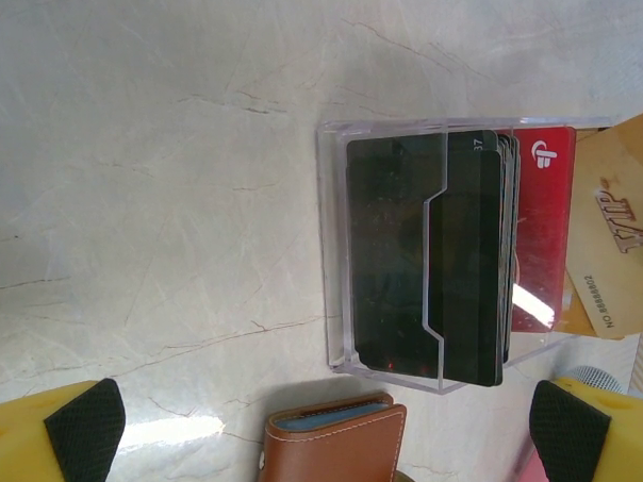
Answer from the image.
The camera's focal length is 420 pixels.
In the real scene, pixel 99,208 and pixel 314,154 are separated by eight centimetres, point to point.
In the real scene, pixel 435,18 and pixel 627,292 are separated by fifteen centimetres, point to point.
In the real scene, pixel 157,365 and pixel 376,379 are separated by eleven centimetres, point to point.
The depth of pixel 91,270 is twelve centimetres.
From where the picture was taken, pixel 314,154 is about sixteen centimetres away.
